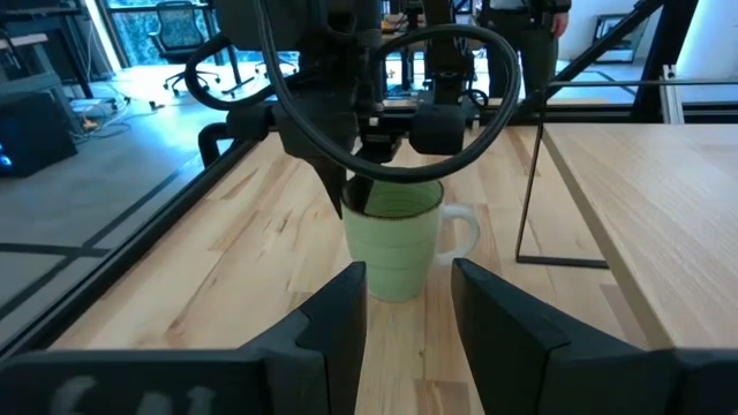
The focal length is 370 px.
Q: how far to the green mug seen at (393, 219) from the fingertips
Report lengths in centimeters. Digits only.
A: 17.3
